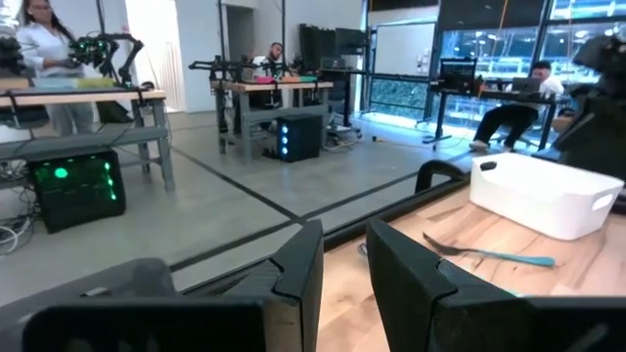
**Does the gap between the lens and the spot at (460, 154) exceed 6.2 m?**
no

**Measure the straight-line distance from the spot at (460, 154) to the spot at (558, 66). Reply in plain English.**
The distance of the spot at (460, 154) from the spot at (558, 66) is about 1.44 m.

**What depth does the camera see the spot at (270, 177) at? Reply in plain English.**
Measured from the camera, the spot at (270, 177) is 3.04 m away.

**Is the spot at (574, 32) farther from the camera than the spot at (93, 154)?**
yes

**Need to know the nearer one: the spot at (211, 207) or the spot at (278, 164). Reply in plain English.**
In this photo, of the spot at (211, 207) and the spot at (278, 164), the one closer to the camera is the spot at (211, 207).

**What's the camera depth reading for the spot at (558, 66)? Reply in plain English.**
The image puts the spot at (558, 66) at a depth of 3.57 m.

**If you stretched a string from the spot at (574, 32) straight to the spot at (93, 154), how long would it be? Reply in plain English.**
A string stretched from the spot at (574, 32) to the spot at (93, 154) would measure 4.78 m.

